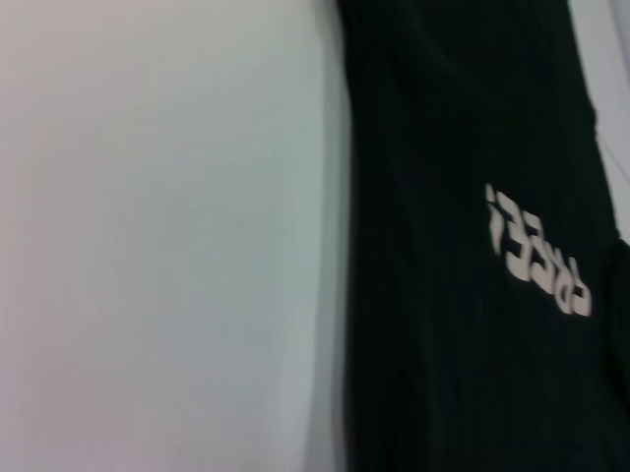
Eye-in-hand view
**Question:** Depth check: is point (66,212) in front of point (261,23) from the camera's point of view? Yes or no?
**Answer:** yes

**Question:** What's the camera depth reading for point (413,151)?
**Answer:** I'd estimate 27.7 cm.

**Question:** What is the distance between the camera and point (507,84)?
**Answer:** Around 44.1 cm.

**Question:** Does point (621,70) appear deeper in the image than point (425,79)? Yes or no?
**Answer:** yes

